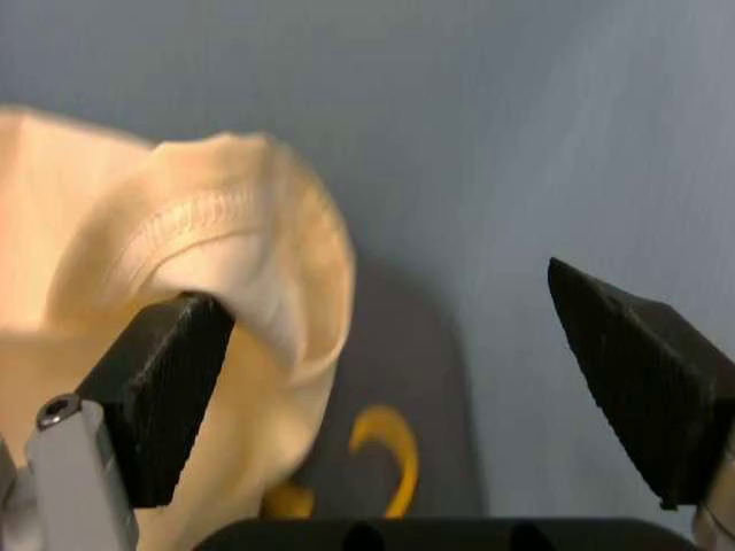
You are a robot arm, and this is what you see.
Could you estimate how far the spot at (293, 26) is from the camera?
33.7 centimetres.
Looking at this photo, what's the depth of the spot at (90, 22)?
34.8 centimetres.
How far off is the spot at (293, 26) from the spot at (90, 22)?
19.5 centimetres.
